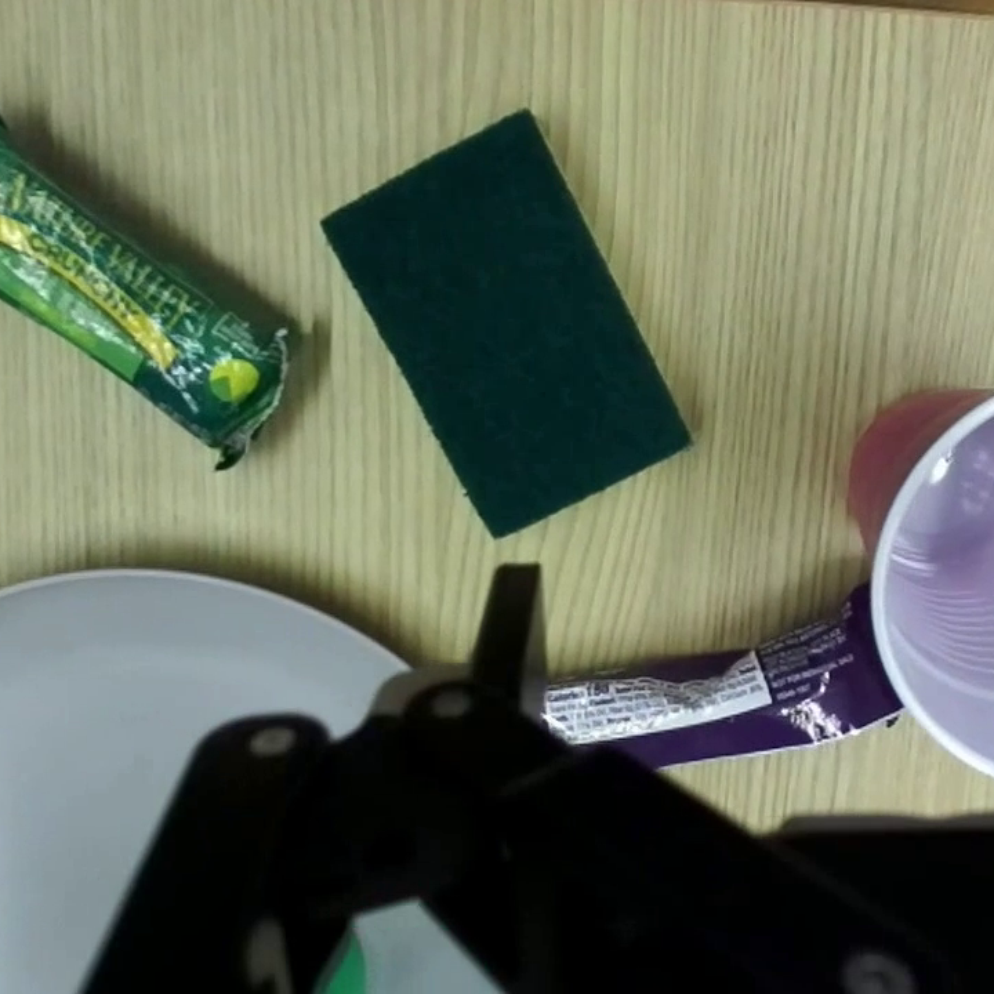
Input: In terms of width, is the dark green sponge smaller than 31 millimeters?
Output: no
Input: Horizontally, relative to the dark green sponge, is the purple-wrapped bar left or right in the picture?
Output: right
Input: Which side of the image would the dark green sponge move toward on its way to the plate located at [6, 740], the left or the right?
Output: left
